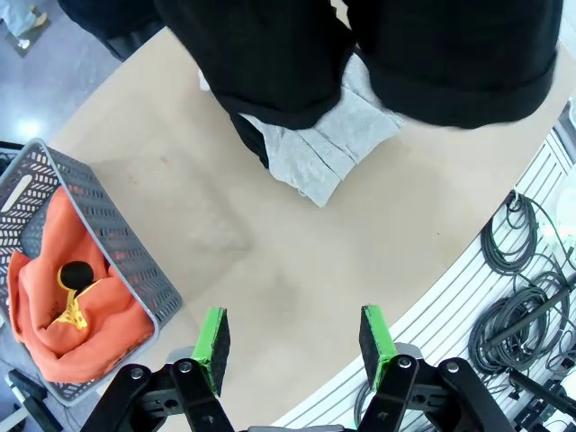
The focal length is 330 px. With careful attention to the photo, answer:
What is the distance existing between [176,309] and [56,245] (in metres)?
0.18

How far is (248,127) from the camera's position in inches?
16.73

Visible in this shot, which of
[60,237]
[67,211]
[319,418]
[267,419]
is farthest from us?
[319,418]

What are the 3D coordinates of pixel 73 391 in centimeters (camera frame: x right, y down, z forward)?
(-30.1, 24.5, 34.1)

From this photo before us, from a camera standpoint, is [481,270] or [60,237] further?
[481,270]

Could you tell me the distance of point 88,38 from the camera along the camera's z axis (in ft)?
4.36

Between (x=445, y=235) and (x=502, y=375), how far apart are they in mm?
440

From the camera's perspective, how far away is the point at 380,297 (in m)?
0.45

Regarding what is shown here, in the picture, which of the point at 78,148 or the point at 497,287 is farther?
the point at 497,287

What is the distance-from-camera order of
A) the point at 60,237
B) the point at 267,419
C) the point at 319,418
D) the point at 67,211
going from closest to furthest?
the point at 60,237
the point at 67,211
the point at 267,419
the point at 319,418

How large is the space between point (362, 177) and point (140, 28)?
1.800 feet

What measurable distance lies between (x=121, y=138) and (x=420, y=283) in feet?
1.66

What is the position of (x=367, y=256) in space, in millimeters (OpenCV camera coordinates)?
(116, 56, 451)

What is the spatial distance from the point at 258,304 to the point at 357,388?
324 millimetres

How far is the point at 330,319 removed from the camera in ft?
1.47

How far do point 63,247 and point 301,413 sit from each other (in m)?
0.54

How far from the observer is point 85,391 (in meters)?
0.32

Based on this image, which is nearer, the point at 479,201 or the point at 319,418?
the point at 479,201

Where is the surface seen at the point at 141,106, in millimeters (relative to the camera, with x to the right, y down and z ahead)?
(-224, -172, 451)

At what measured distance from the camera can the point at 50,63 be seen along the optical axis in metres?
1.32

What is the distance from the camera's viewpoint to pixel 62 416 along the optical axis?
127.5 centimetres

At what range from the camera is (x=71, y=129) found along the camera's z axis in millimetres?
449

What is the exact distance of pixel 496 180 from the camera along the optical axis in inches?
18.03
